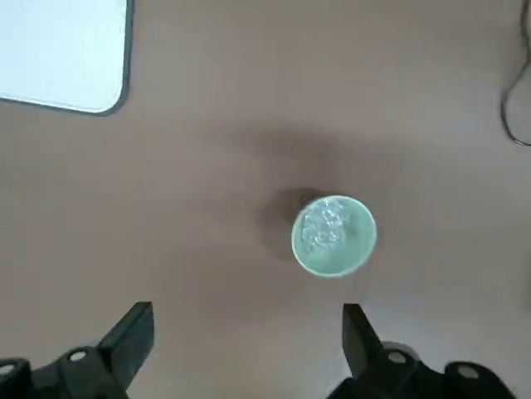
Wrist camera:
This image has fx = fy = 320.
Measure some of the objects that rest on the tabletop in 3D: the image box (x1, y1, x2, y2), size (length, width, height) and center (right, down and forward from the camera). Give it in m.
light green cup: [291, 195, 378, 278]; [0.123, 0.123, 0.033]; [0.101, 0.053, 0.483] m

